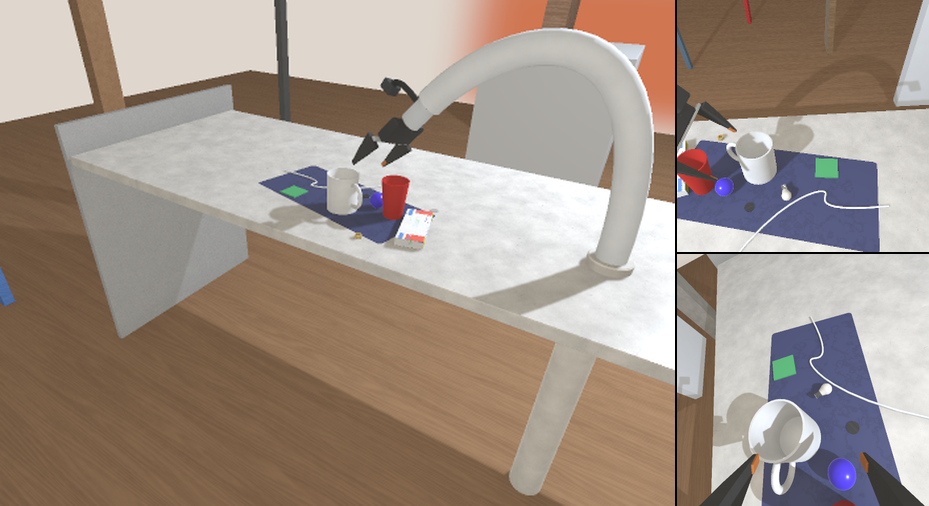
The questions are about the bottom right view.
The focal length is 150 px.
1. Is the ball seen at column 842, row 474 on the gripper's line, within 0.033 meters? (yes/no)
No.
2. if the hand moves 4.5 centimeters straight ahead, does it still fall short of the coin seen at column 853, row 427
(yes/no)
Yes.
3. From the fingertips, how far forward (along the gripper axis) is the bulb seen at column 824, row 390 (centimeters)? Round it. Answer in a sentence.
The fingertips would draw even with the bulb seen at column 824, row 390 after a forward move of 14 centimeters.
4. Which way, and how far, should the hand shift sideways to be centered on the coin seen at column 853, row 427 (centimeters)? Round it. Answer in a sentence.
I need to move sideways to line up with the coin seen at column 853, row 427, and the move is 7 centimeters right.
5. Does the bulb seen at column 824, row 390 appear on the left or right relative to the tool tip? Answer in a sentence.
The side of the gripper that the bulb seen at column 824, row 390 is on is the right.
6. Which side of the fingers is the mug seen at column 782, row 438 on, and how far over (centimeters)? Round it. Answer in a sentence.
Relative to the jaws, the side-to-side position of the mug seen at column 782, row 438 is 5 centimeters left.
